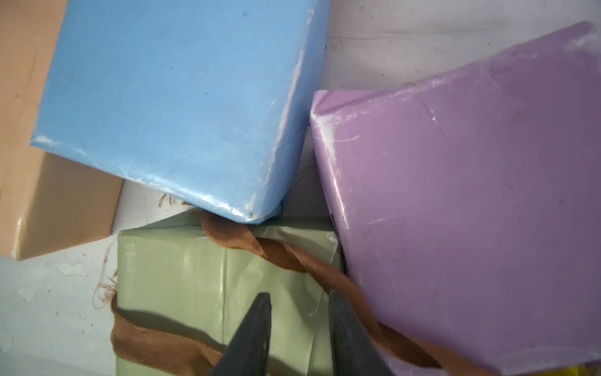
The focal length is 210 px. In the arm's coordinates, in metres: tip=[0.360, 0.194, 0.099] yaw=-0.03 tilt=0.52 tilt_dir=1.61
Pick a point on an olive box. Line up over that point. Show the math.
Olive box: pixel (182, 270)
Where the gripper would land: (298, 290)
Offset right in the image ≈ -0.064 m
Offset up in the image ≈ 0.007 m
Image right, in the arm's axes = (cos(yaw), sin(yaw)) = (cos(-0.03), sin(-0.03)) = (1.000, -0.030)
Image up, in the arm's axes = (-sin(yaw), cos(yaw)) = (0.030, 1.000)
Move = offset right × image right + offset up × image up = -0.064 × (1.000, -0.030) + 0.007 × (0.030, 1.000) = (-0.064, 0.009) m
Target = tip + move = (0.360, 0.194) + (-0.064, 0.009) = (0.296, 0.203) m
Distance to move = √((-0.064)² + 0.009²) = 0.065 m
Already lined up (within 0.02 m)? 0.065 ≥ 0.02, so no
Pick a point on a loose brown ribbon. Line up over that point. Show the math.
Loose brown ribbon: pixel (286, 252)
Where the gripper would land: (298, 290)
Offset right in the image ≈ -0.006 m
Offset up in the image ≈ 0.018 m
Image right, in the arm's axes = (cos(yaw), sin(yaw)) = (cos(-0.03), sin(-0.03)) = (1.000, -0.030)
Image up, in the arm's axes = (-sin(yaw), cos(yaw)) = (0.030, 1.000)
Move = offset right × image right + offset up × image up = -0.006 × (1.000, -0.030) + 0.018 × (0.030, 1.000) = (-0.005, 0.018) m
Target = tip + move = (0.360, 0.194) + (-0.005, 0.018) = (0.355, 0.212) m
Distance to move = √((-0.005)² + 0.018²) = 0.019 m
Already lined up (within 0.02 m)? 0.019 < 0.02, so yes
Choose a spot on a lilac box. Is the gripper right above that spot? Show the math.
Lilac box: pixel (471, 195)
Where the gripper would land: (298, 290)
Offset right in the image ≈ 0.078 m
Offset up in the image ≈ 0.046 m
Image right, in the arm's axes = (cos(yaw), sin(yaw)) = (cos(-0.03), sin(-0.03)) = (1.000, -0.030)
Image up, in the arm's axes = (-sin(yaw), cos(yaw)) = (0.030, 1.000)
Move = offset right × image right + offset up × image up = 0.078 × (1.000, -0.030) + 0.046 × (0.030, 1.000) = (0.079, 0.044) m
Target = tip + move = (0.360, 0.194) + (0.079, 0.044) = (0.439, 0.238) m
Distance to move = √(0.079² + 0.044²) = 0.090 m
Lined up (within 0.02 m)? 0.090 ≥ 0.02, so no
